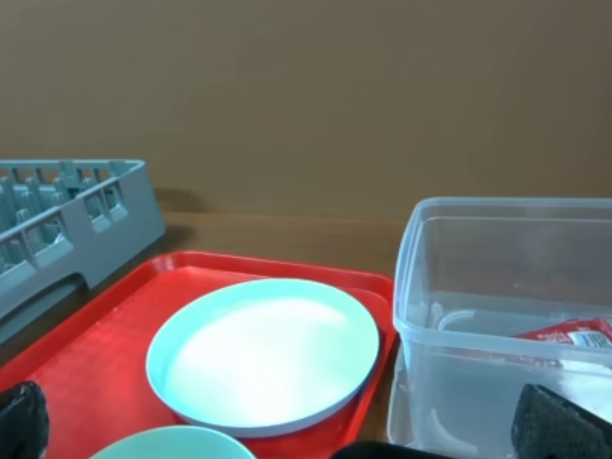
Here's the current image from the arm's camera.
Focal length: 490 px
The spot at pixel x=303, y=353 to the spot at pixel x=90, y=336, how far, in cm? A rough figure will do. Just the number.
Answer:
21
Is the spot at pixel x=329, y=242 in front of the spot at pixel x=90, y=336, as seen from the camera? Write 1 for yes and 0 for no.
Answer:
0
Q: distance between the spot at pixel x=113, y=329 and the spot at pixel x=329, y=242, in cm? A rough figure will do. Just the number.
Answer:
26
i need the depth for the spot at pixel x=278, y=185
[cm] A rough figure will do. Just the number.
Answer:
65
